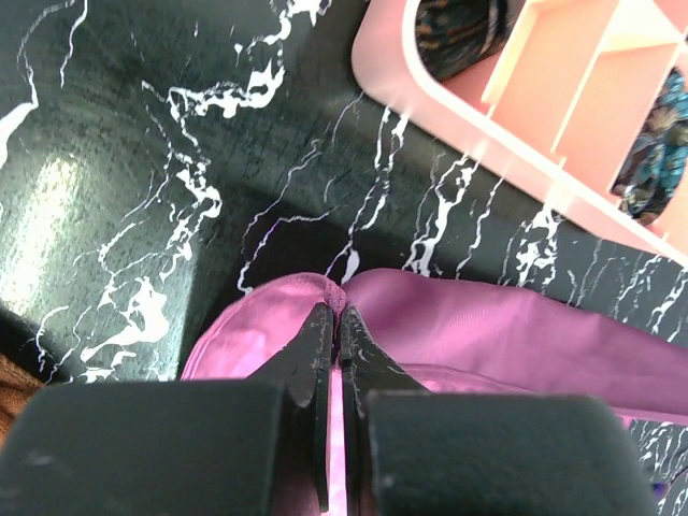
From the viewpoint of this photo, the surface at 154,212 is 23.0 cm away.
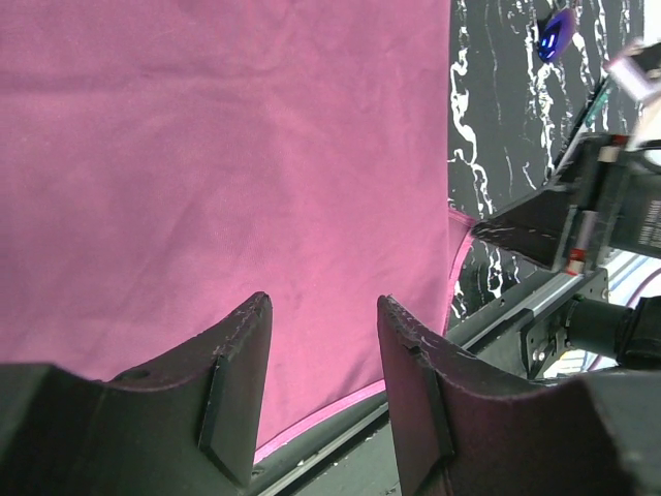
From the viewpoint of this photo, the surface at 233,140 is 24.4 cm away.
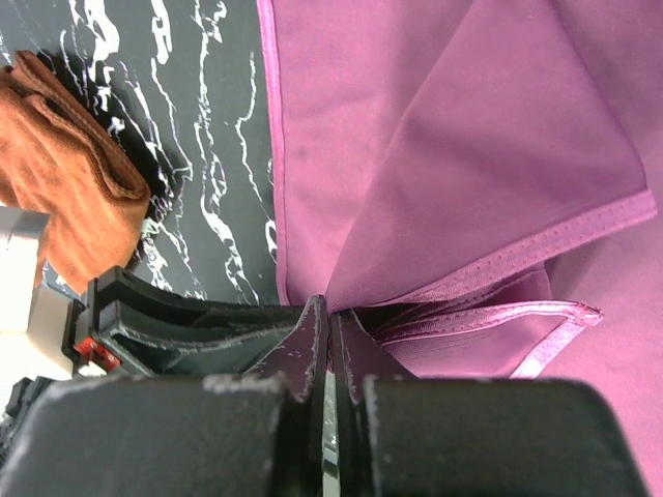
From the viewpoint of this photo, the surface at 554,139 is 13.3 cm away.
